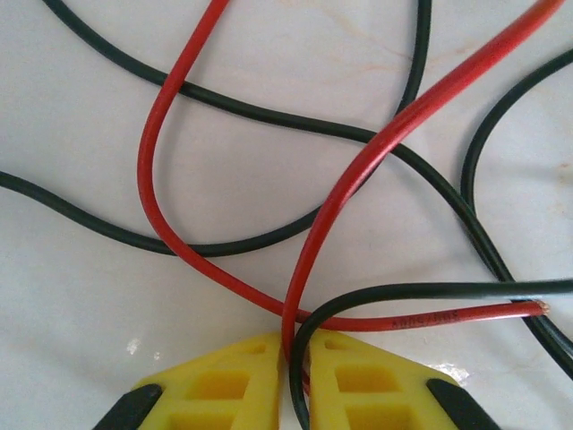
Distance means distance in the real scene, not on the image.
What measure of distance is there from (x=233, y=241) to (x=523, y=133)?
8.0 cm

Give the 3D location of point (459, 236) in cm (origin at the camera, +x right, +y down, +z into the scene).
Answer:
(4.6, 0.6, 9.3)

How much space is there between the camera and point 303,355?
8.2 cm

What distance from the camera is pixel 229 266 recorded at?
0.290ft

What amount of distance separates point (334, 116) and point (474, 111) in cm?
3.7

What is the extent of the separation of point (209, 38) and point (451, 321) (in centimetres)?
8.9

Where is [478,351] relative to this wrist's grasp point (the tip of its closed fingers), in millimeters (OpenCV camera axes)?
(52, 3, 4)

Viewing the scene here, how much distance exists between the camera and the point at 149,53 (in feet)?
0.266

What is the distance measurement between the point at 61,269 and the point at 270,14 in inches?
3.12

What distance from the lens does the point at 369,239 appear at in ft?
0.298

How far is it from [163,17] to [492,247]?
0.099 meters

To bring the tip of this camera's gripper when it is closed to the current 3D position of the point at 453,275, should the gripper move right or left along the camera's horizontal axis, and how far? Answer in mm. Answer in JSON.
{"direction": "right", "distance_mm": 43}

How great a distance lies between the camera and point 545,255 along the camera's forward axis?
0.096 meters

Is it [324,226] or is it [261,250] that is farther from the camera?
[261,250]

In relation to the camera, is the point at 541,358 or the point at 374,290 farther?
the point at 541,358

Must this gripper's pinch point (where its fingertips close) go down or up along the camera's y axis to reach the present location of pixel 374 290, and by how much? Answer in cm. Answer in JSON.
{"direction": "up", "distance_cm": 1.9}

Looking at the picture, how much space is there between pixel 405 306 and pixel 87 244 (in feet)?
0.269

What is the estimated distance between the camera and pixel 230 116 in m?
0.084

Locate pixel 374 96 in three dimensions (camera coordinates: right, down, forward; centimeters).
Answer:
(2.2, -2.9, 8.7)

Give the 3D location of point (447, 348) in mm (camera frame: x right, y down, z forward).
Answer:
(44, 37, 96)

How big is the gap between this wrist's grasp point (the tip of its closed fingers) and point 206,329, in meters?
0.023

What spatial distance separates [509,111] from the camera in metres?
0.090

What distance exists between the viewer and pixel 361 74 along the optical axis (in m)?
0.086

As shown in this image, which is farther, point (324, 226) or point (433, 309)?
point (433, 309)

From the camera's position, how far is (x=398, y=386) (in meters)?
0.064
